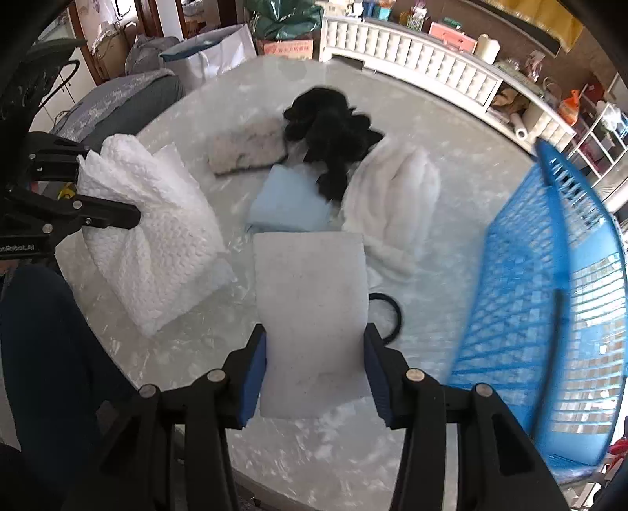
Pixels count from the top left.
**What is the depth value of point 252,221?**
Maybe 20.9 cm.

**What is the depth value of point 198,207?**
Maybe 13.1 cm.

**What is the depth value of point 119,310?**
Maybe 17.7 cm.

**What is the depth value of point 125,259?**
Maybe 11.4 cm.

